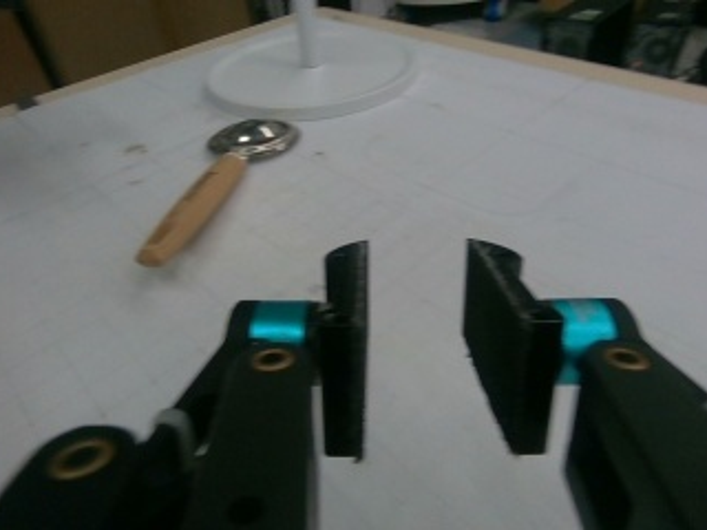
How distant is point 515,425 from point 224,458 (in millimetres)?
48

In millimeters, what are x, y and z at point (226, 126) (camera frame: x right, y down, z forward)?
(-105, -114, 399)

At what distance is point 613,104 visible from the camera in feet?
1.263

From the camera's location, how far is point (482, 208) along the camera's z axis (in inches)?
11.62

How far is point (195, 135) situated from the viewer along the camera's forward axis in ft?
1.330

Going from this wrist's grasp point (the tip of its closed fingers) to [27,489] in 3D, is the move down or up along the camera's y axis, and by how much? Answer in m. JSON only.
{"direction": "down", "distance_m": 0.016}

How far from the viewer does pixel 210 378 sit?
0.250 feet

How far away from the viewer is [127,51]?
1686mm

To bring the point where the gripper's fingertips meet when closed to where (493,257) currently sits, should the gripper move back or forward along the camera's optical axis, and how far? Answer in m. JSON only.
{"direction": "back", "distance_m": 0.019}

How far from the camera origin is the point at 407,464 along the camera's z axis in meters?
0.180

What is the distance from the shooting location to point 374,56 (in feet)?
1.592

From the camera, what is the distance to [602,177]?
308 mm

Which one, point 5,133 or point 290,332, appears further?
point 5,133

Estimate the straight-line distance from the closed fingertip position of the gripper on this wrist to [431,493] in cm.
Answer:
9.7

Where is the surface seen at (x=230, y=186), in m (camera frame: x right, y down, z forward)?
(-0.081, -0.052, 0.321)

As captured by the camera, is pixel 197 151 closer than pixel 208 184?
No

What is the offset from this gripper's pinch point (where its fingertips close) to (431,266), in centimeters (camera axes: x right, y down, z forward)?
(3.0, -0.6, 14.7)

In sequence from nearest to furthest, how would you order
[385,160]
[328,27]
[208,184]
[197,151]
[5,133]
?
[208,184]
[385,160]
[197,151]
[5,133]
[328,27]

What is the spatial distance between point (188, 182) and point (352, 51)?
25.0 centimetres

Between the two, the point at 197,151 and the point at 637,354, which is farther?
the point at 197,151

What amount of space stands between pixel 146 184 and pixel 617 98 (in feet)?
1.254

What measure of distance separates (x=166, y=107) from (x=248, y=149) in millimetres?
142

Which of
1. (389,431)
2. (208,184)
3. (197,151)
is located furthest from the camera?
(197,151)

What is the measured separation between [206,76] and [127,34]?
1.436 m

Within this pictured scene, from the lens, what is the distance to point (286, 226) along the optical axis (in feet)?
0.980

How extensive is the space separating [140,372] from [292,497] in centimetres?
20.2

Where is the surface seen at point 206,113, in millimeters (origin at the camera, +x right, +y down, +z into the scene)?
(-132, -137, 437)
